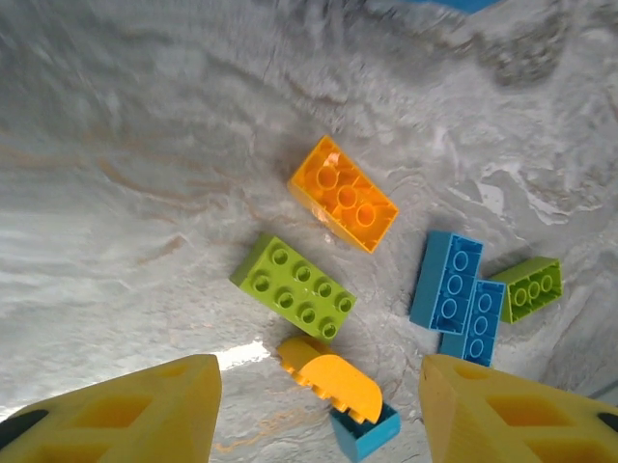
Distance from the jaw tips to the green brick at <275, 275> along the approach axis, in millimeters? Approx. 96 mm.
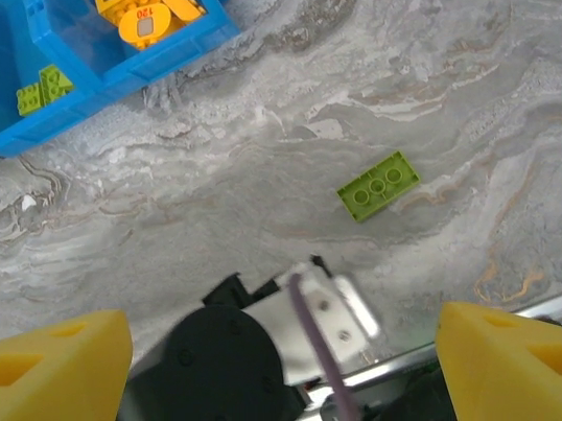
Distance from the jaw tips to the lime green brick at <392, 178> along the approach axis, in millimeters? Approx. 233 mm.
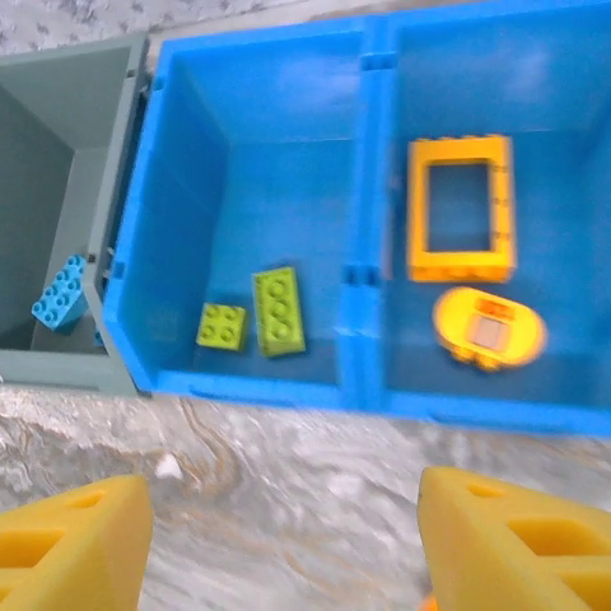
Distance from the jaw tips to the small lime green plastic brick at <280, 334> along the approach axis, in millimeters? Approx. 254 mm.
